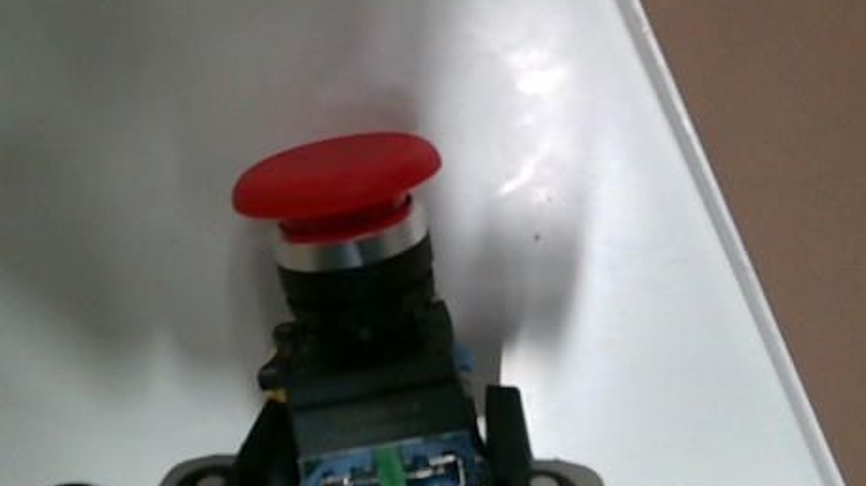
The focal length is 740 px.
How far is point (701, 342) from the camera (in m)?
0.173
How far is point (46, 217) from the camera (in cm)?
15.4
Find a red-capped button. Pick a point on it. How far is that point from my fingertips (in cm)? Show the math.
Where the fingertips would meet: at (400, 430), depth ≈ 16.4 cm
Red-capped button: at (333, 188), depth ≈ 13.4 cm
Forward = object depth - fingertip depth = 13.4 - 16.4 = -3.0 cm
Right of the fingertips ≈ -1.0 cm
Down from the fingertips ≈ -5.5 cm
Straight-line distance = √(forward² + right² + down²) = √((-3.0)² + (-1.0)² + (-5.5)²) = 6.3 cm
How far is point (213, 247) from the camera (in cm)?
15.8
